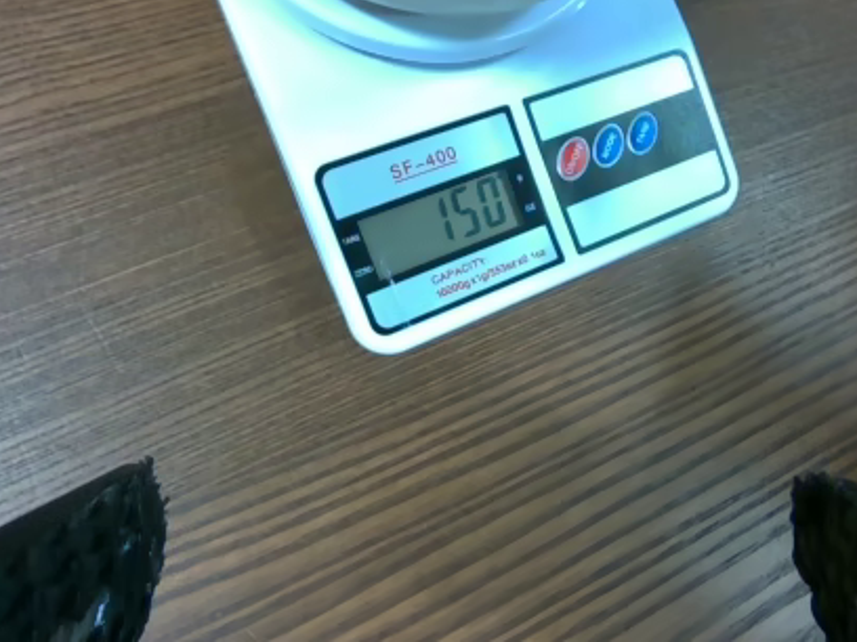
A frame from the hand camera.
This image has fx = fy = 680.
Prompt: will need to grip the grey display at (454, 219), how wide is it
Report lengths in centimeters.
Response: about 2.0 centimeters

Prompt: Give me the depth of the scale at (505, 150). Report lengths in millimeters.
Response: about 224 millimeters

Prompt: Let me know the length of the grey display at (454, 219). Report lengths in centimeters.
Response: about 5.0 centimeters

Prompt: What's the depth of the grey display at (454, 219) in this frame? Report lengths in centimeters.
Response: about 21.8 centimeters

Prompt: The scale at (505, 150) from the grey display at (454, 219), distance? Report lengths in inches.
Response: about 1.1 inches

